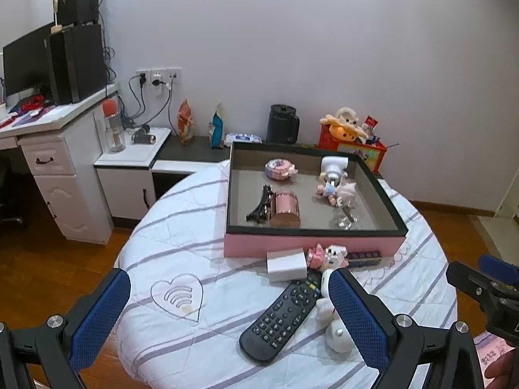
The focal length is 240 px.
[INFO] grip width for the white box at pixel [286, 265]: 1.9 inches
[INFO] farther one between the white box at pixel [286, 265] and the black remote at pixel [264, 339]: The white box
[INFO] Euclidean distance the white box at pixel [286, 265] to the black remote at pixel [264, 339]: 3.9 inches
